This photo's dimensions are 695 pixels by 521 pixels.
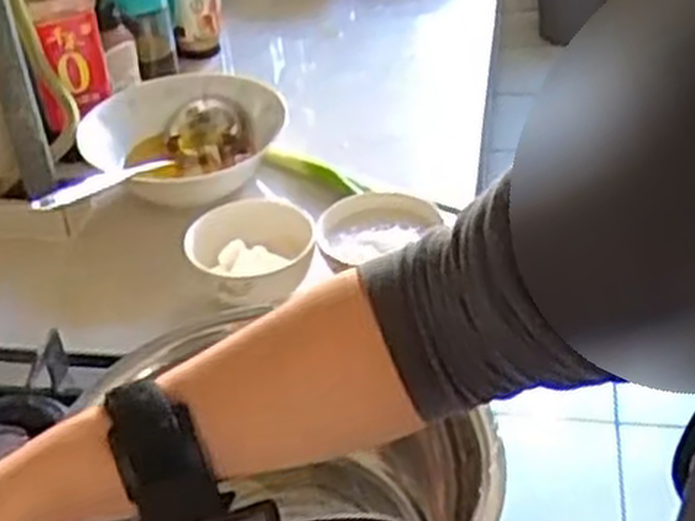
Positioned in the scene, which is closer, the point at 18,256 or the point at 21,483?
the point at 21,483

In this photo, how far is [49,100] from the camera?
111.2cm

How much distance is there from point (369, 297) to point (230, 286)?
1.601ft

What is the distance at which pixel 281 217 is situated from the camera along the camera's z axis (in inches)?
40.30

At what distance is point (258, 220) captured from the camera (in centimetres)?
101.2

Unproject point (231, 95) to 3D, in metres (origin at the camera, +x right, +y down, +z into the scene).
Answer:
(-0.139, -0.198, 1.201)

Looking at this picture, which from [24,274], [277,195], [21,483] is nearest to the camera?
[21,483]

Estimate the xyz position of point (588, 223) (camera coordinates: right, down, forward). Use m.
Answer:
(0.095, -0.015, 0.394)

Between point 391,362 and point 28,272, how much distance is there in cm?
71.1

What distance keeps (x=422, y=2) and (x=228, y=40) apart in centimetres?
34.7

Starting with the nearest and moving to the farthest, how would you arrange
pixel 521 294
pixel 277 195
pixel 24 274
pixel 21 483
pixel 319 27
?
pixel 521 294 → pixel 21 483 → pixel 24 274 → pixel 277 195 → pixel 319 27

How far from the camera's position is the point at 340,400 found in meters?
0.47

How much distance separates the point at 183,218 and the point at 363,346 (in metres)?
0.70

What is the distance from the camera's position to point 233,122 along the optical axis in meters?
1.18

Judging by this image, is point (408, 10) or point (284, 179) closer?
point (284, 179)

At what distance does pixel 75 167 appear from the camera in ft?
3.81

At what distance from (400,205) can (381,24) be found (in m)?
0.81

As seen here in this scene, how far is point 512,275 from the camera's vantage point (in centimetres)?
38.8

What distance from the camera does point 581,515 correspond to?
1.62 m

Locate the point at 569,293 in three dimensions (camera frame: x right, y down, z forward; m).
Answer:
(0.085, 0.013, 0.385)

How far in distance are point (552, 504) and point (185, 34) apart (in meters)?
0.92

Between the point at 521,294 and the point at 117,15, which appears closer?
the point at 521,294

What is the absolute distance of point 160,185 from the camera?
41.82 inches
